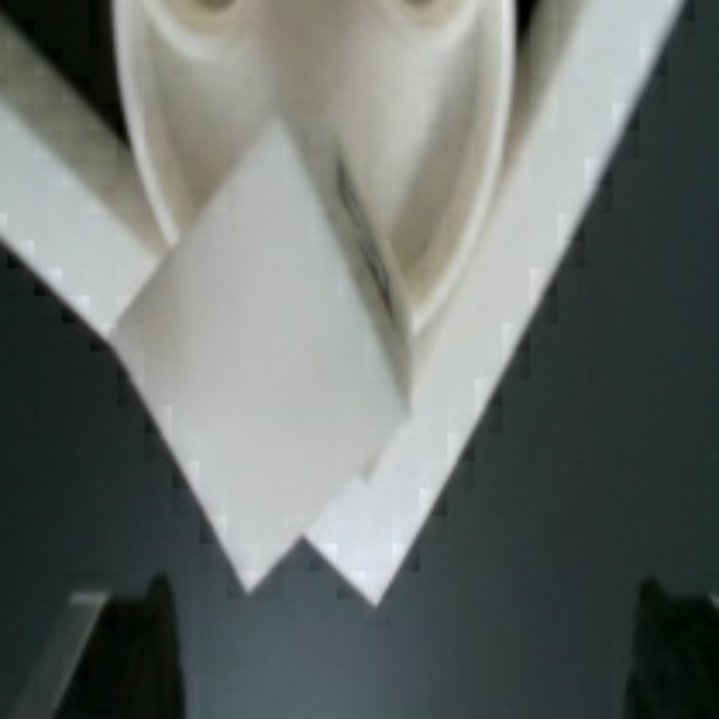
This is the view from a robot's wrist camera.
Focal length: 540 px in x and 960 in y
The direct distance between the spot at pixel column 624, row 263 and the seat at column 307, row 53 works out to 0.118m.
In camera coordinates, the spot at pixel column 538, row 349 has a depth of 0.197m.
The spot at pixel column 60, row 672 and the spot at pixel column 87, row 18 are 0.129m apart.
Of the spot at pixel column 531, row 531 and the spot at pixel column 60, row 672, the one nearer the lens is the spot at pixel column 60, row 672.
The seat at column 307, row 53 is at a depth of 0.161m.
